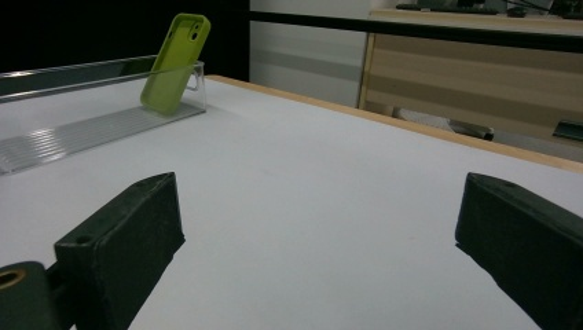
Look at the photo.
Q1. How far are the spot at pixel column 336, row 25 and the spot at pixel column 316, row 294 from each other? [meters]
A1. 1.167 meters

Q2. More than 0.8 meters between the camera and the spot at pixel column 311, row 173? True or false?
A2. False

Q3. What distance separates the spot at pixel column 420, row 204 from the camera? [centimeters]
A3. 27.3 centimeters

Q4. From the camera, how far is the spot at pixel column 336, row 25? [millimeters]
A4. 1160 millimeters

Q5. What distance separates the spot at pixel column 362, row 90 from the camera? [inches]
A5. 60.5 inches

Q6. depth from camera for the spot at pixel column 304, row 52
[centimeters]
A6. 161.5 centimeters

